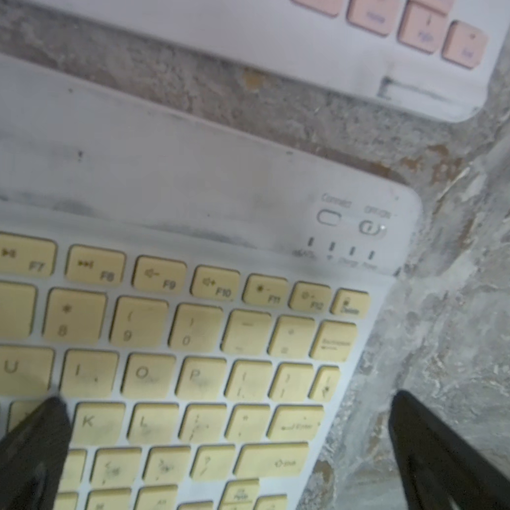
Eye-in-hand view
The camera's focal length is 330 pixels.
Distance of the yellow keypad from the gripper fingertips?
I estimate 5.8 centimeters.

